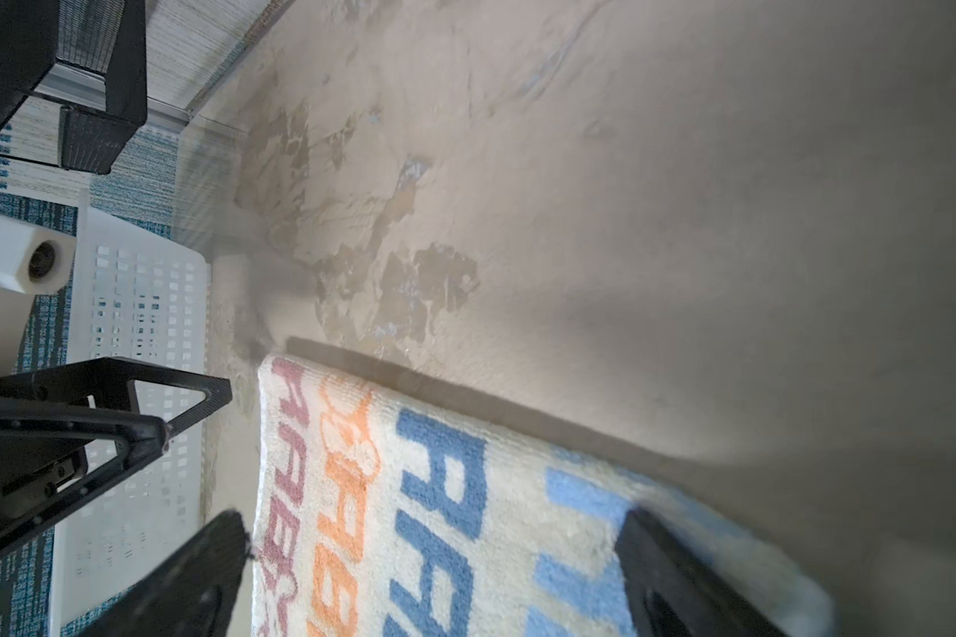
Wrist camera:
To grab the white basket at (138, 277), do I steer left or right? left
For the lettered towel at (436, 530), what's the left/right correction for the gripper? [cm] right 0.3
